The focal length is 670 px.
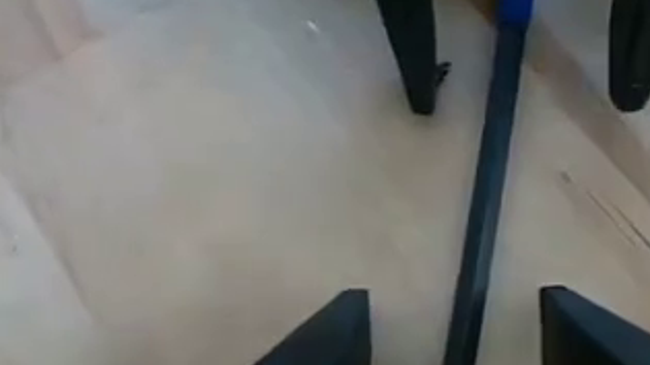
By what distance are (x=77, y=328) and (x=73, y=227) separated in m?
0.017

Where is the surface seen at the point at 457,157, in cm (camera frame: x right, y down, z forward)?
(2.4, -0.4, 12.0)

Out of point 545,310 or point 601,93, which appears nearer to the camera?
point 545,310

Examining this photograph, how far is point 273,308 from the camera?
0.112 meters

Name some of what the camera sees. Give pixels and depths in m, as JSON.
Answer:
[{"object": "blue-handled hex key", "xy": [477, 221], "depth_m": 0.115}]

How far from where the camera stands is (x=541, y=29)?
12.9 cm

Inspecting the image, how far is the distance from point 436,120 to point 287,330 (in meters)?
0.046

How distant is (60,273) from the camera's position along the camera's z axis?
0.116 meters

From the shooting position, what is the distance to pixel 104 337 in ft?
0.367

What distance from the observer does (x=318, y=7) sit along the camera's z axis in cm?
13.2

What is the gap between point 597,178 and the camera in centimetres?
11.8

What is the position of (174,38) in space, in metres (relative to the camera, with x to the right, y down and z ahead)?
(-0.028, -0.027, 0.130)

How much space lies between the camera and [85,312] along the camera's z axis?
4.46 inches

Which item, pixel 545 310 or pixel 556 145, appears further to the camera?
pixel 556 145

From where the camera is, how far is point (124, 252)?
0.382 feet

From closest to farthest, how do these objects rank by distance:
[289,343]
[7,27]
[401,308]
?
[289,343] → [401,308] → [7,27]

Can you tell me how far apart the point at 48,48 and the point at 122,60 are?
14mm

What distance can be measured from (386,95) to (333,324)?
51 mm
